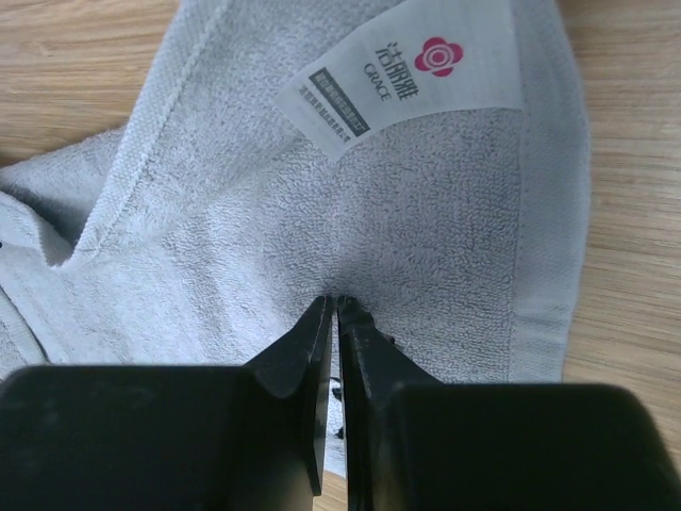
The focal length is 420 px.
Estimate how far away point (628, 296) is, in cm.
10.4
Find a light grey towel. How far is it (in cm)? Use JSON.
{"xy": [176, 238], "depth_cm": 17.3}
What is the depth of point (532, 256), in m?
0.11
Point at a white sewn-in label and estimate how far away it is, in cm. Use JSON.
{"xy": [427, 58], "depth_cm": 9.5}
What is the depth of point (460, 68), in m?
0.09
